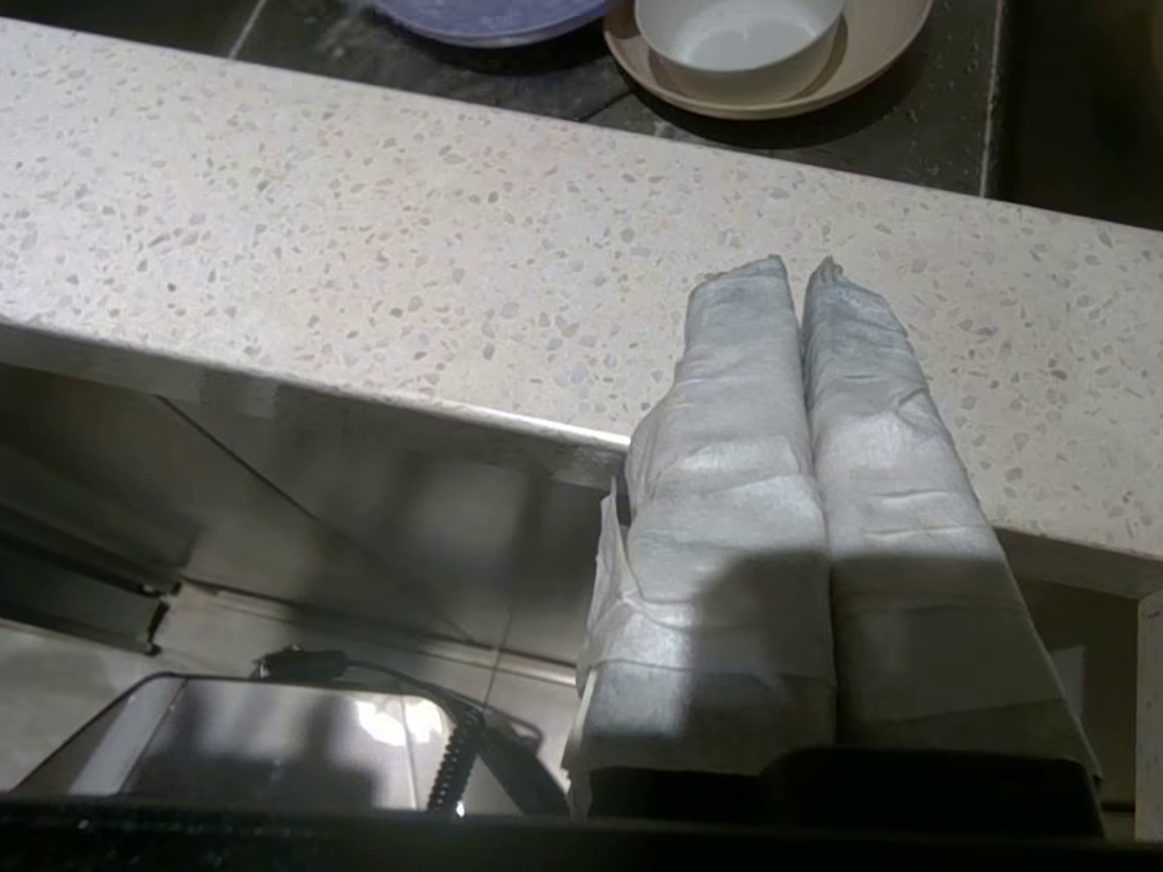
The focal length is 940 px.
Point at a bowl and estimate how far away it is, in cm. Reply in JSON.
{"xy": [738, 2], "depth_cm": 56.7}
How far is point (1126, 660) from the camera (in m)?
0.249
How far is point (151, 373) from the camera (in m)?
0.255
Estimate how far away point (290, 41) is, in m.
0.574
